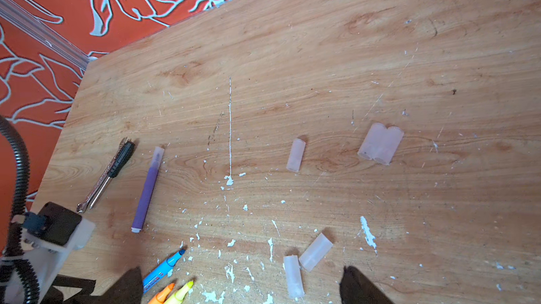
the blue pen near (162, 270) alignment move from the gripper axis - 10.5 cm to the left and 18.9 cm down.
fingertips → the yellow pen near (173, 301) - 24.6 cm.
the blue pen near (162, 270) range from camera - 30.9 cm.
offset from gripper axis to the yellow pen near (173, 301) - 8.3 cm to the left and 20.1 cm down.
